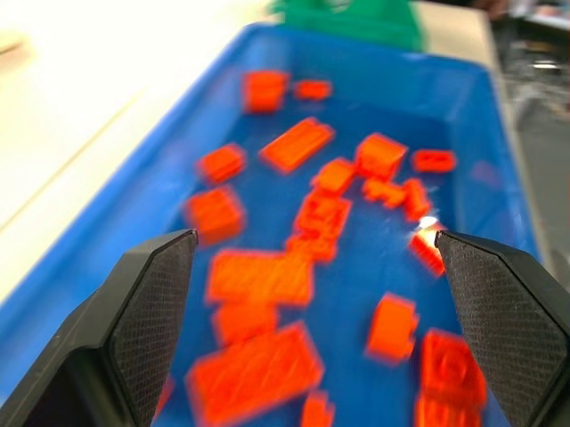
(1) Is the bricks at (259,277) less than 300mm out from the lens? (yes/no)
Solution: yes
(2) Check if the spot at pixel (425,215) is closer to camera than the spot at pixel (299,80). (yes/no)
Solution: yes
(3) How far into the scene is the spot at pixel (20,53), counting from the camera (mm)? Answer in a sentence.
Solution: The spot at pixel (20,53) sits about 374mm away.
